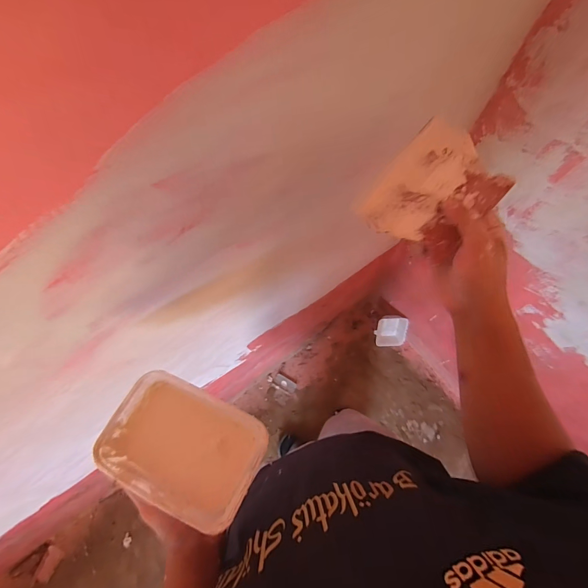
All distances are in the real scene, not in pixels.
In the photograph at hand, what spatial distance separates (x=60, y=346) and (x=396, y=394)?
146.6 cm

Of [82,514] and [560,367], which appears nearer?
[560,367]

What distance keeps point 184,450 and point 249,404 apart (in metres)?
1.164

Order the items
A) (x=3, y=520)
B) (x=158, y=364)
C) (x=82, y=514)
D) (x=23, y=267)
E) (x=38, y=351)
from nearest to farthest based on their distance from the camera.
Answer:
(x=23, y=267), (x=38, y=351), (x=158, y=364), (x=3, y=520), (x=82, y=514)

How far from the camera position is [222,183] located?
33.2 cm

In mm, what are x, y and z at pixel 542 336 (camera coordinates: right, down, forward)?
(702, 121, 913)

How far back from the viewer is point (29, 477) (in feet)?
2.165

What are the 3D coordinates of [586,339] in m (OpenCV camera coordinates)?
(0.703, 0.110, 0.778)

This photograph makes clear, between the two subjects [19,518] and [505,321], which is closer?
[505,321]

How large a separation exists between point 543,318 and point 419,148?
0.748m

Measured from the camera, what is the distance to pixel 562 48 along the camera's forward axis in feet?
1.602

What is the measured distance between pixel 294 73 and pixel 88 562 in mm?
1885

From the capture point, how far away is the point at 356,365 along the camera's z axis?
1.584m

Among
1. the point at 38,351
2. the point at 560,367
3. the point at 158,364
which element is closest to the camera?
the point at 38,351

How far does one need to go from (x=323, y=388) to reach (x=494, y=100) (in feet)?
4.193

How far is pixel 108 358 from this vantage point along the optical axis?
0.464 m

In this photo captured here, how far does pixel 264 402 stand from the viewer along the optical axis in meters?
1.535

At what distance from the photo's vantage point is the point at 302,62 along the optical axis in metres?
0.287

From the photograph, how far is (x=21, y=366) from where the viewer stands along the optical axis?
1.227 feet

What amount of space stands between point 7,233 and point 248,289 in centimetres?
38.5

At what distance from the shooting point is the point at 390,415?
151.1cm

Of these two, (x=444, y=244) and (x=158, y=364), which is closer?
(x=444, y=244)

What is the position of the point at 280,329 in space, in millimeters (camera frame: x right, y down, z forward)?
(-53, 133, 1209)
